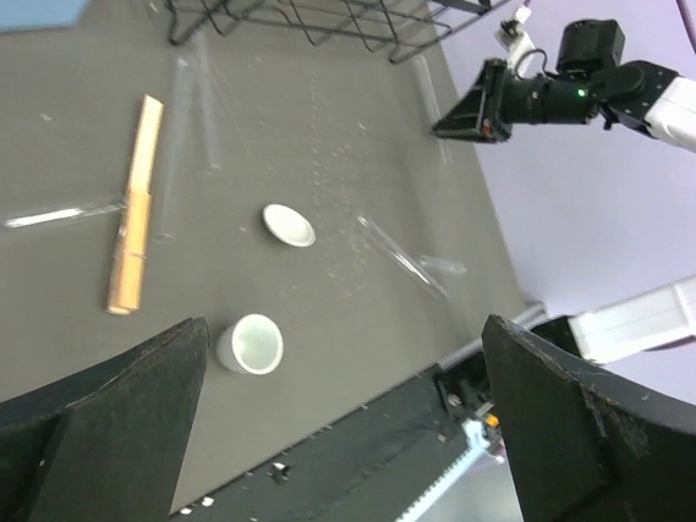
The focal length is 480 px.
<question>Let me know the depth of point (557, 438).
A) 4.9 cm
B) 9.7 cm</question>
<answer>B</answer>
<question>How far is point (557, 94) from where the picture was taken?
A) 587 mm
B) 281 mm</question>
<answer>A</answer>
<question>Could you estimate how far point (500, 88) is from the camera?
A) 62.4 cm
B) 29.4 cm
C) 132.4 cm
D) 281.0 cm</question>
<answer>A</answer>
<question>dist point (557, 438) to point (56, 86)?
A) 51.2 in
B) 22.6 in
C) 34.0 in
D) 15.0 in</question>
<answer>D</answer>
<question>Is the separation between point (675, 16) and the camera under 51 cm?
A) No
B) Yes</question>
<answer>A</answer>
